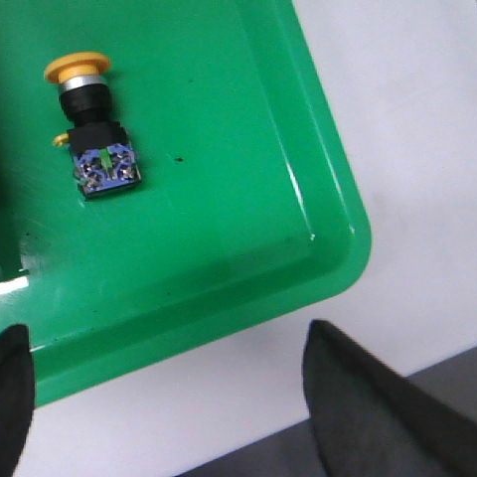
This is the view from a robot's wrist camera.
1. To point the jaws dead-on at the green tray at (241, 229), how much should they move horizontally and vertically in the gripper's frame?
4.3 cm to the right, then 4.0 cm down.
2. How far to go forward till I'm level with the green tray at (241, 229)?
19.5 cm.
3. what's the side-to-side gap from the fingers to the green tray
4.3 cm to the right.
